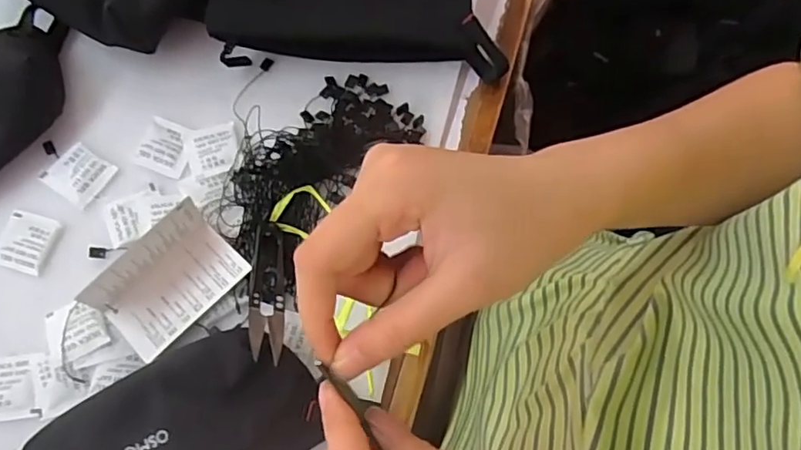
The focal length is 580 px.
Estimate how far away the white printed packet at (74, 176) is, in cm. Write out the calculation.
Edges: (57, 158), (101, 192)
Actual span ≈ 4.0 cm
Apparent span = sqrt((101 - 57)^2 + (192 - 158)^2) = 56 px
Depth = focal length * actual span / apparent span = 580 * 4.0 / 56 = 41.4 cm
